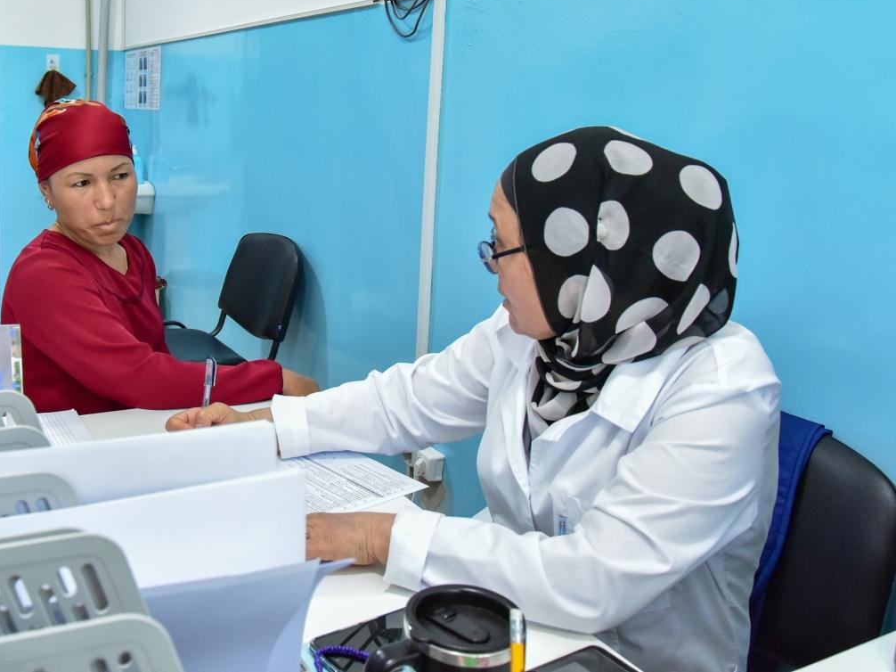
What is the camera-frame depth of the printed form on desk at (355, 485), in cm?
140.0
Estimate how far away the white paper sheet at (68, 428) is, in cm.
159.9
